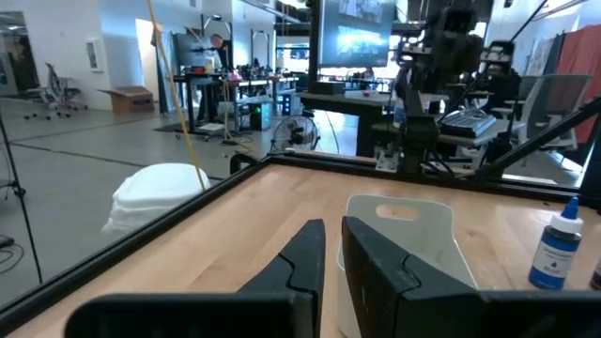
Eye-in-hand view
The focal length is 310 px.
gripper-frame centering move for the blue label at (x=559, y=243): right by 29 cm; down by 14 cm
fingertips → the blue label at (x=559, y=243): 39 cm
